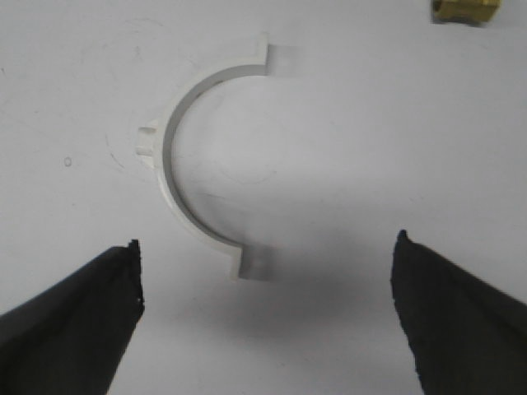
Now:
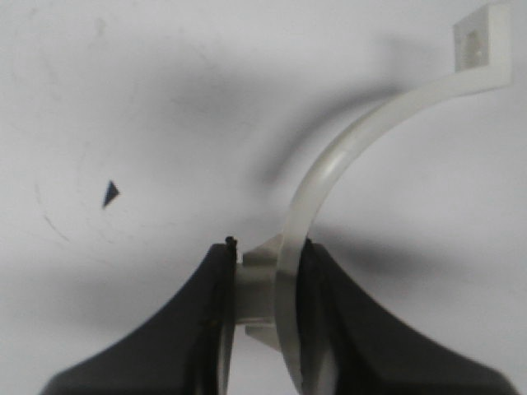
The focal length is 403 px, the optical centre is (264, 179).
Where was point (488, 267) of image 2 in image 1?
[401, 180]
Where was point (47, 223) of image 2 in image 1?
[123, 153]
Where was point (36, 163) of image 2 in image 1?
[118, 119]
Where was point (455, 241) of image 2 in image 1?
[375, 162]
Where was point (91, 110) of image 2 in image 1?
[148, 89]
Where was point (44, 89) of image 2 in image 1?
[124, 79]
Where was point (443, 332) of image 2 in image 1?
[374, 226]
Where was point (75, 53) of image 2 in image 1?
[140, 59]
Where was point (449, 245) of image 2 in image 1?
[371, 165]
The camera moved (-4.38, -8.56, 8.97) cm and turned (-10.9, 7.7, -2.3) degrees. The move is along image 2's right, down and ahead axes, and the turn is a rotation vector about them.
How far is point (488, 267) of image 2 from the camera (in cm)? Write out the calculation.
Match in image 1: (401, 180)
Lens distortion: small
Without the rotation = (401, 180) rotated by (10.9, -7.7, 2.3) degrees = (346, 108)
Disparity in y = 108 - 267 = -159 px
Pixels from centre = 108 - 179 = -71 px
Depth = (focal length * move down - pixels from centre * move ahead) / disparity = (403 * (-8.56) - (-71) * 8.97) / (-159) = (-3449.68 - (-636.87)) / (-159) = -2812.81 / (-159) = 17.7 cm
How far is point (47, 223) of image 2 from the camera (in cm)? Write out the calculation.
Match in image 1: (123, 153)
Lens distortion: small
Without the rotation = (123, 153) rotated by (10.9, -7.7, 2.3) degrees = (56, 63)
Disparity in y = 63 - 223 = -160 px
Pixels from centre = 63 - 179 = -116 px
Depth = (focal length * move down - pixels from centre * move ahead) / disparity = (403 * (-8.56) - (-116) * 8.97) / (-160) = (-3449.68 - (-1040.52)) / (-160) = -2409.16 / (-160) = 15.1 cm
